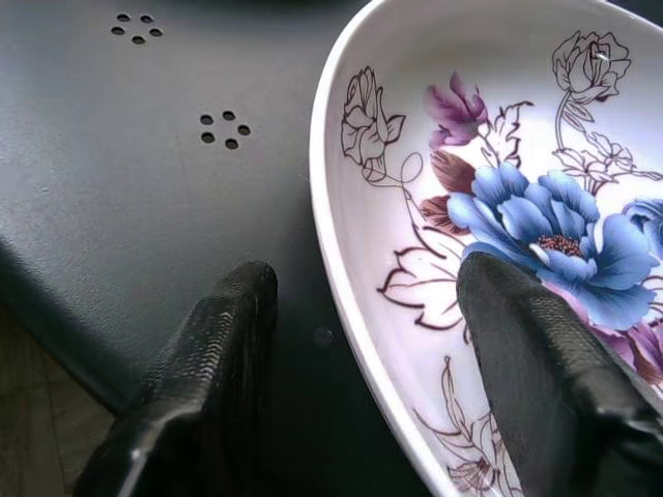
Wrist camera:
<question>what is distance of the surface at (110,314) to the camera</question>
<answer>Approx. 10.1 centimeters</answer>
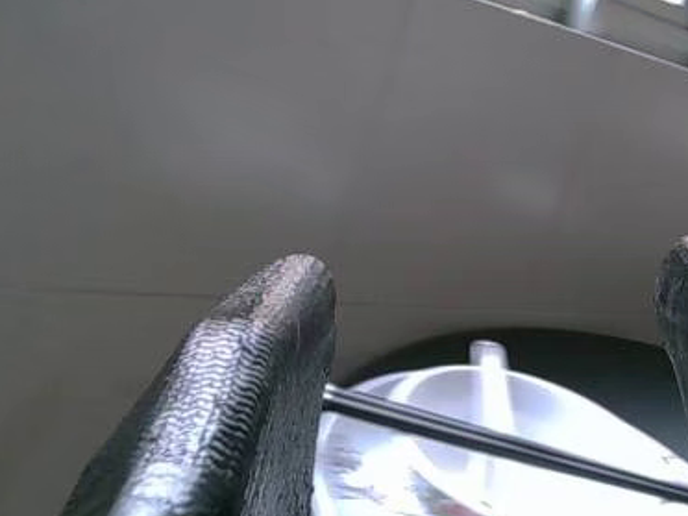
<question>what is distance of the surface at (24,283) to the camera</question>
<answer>Approx. 44.8 centimeters</answer>
